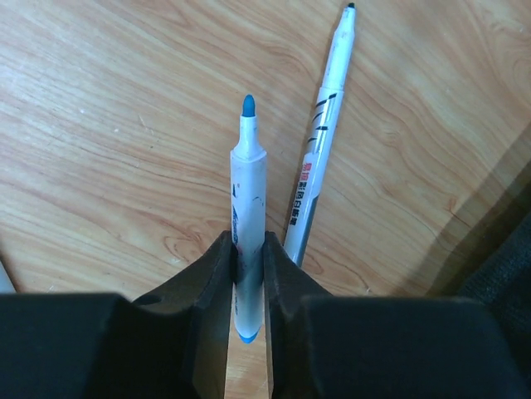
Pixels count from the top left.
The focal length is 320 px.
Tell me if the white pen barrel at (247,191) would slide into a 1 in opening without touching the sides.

yes

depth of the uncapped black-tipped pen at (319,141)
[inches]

Its depth is about 5.3 in.

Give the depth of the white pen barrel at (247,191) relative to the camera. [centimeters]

Estimated at 11.2 cm.

